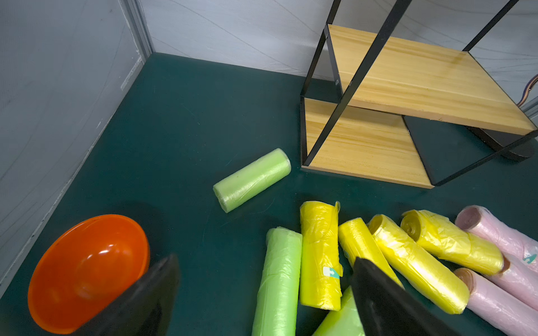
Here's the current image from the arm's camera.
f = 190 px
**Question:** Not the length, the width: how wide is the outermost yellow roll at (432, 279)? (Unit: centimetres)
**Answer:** 4.9 cm

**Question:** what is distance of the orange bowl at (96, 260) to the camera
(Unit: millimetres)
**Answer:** 243 mm

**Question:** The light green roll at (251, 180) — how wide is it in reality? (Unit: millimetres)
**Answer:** 48 mm

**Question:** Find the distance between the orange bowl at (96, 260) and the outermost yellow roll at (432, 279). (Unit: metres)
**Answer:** 0.458 m

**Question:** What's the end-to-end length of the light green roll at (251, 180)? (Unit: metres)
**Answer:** 0.137 m

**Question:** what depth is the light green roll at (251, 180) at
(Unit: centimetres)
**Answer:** 31.3 cm

